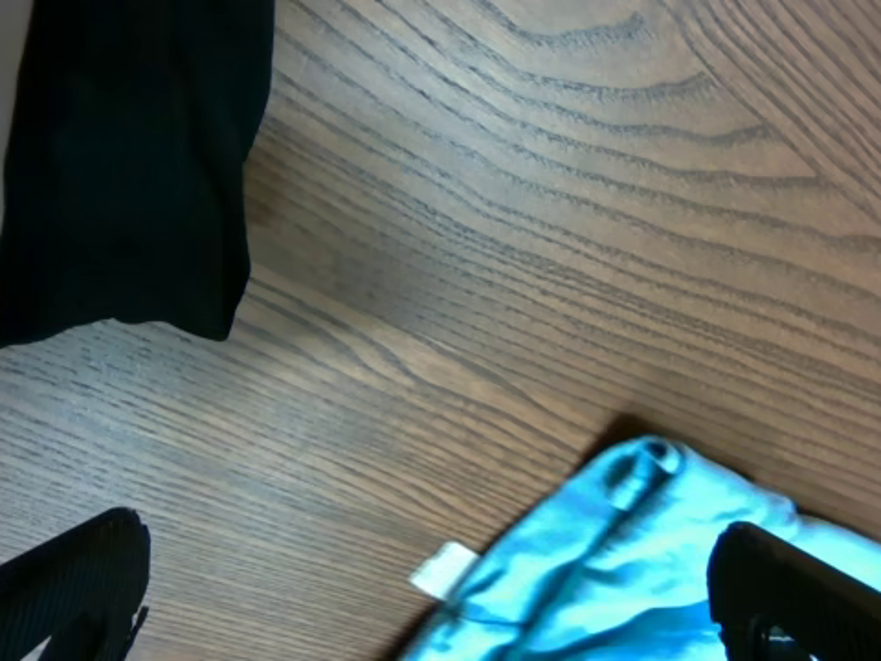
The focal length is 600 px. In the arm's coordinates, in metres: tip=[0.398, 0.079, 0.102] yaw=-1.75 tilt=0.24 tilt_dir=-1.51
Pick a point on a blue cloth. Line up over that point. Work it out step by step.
Blue cloth: at (584, 588)
Where the gripper would land: (352, 306)
Error right in the picture ≈ 0.088 m
Error up in the picture ≈ -0.125 m
Picture right, in the arm's axes = (cos(yaw), sin(yaw)) = (cos(-1.75), sin(-1.75)) = (-0.178, -0.984)
Picture up, in the arm's axes = (-sin(yaw), cos(yaw)) = (0.984, -0.178)
Move = error right × picture right + error up × picture up = 0.088 × (-0.178, -0.984) + (-0.125) × (0.984, -0.178) = (-0.139, -0.064) m
New position = tip + move = (0.398, 0.079) + (-0.139, -0.064) = (0.259, 0.015) m
Distance to move = √((-0.139)² + (-0.064)²) = 0.153 m
Lined up before moving (within 0.02 m)? 0.153 ≥ 0.02, so no
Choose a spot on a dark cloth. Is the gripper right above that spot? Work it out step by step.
Dark cloth: at (144, 70)
Where the gripper would land: (352, 306)
Error right in the picture ≈ -0.040 m
Error up in the picture ≈ 0.069 m
Picture right, in the arm's axes = (cos(yaw), sin(yaw)) = (cos(-1.75), sin(-1.75)) = (-0.178, -0.984)
Picture up, in the arm's axes = (-sin(yaw), cos(yaw)) = (0.984, -0.178)
Move = error right × picture right + error up × picture up = -0.040 × (-0.178, -0.984) + 0.069 × (0.984, -0.178) = (0.075, 0.027) m
New position = tip + move = (0.398, 0.079) + (0.075, 0.027) = (0.473, 0.106) m
Distance to move = √(0.075² + 0.027²) = 0.080 m
Lined up (within 0.02 m)? 0.080 ≥ 0.02, so no
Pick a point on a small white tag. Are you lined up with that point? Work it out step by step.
Small white tag: at (445, 568)
Where the gripper would land: (352, 306)
Error right in the picture ≈ 0.033 m
Error up in the picture ≈ -0.120 m
Picture right, in the arm's axes = (cos(yaw), sin(yaw)) = (cos(-1.75), sin(-1.75)) = (-0.178, -0.984)
Picture up, in the arm's axes = (-sin(yaw), cos(yaw)) = (0.984, -0.178)
Move = error right × picture right + error up × picture up = 0.033 × (-0.178, -0.984) + (-0.120) × (0.984, -0.178) = (-0.124, -0.011) m
New position = tip + move = (0.398, 0.079) + (-0.124, -0.011) = (0.274, 0.068) m
Distance to move = √((-0.124)² + (-0.011)²) = 0.124 m
Lined up (within 0.02 m)? 0.124 ≥ 0.02, so no
